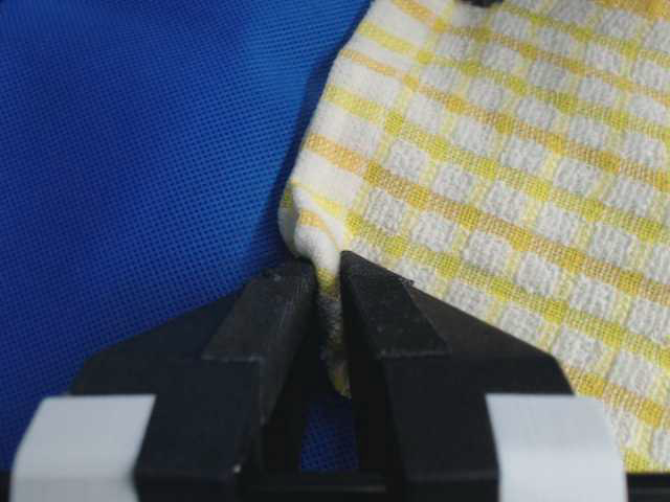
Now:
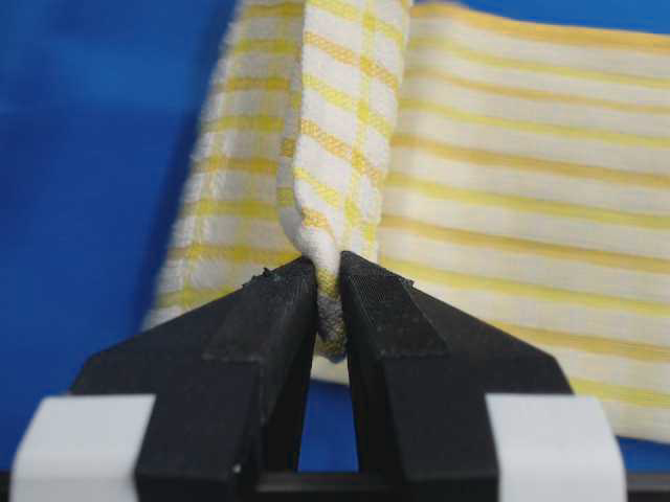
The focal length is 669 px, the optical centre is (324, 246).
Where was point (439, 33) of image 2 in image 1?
out of view
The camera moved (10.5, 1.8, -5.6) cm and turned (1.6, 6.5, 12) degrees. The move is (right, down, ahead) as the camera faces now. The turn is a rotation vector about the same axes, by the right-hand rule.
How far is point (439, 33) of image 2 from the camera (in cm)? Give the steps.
Match in image 1: out of view, so can't triangulate
Estimated depth ≈ 23.4 cm
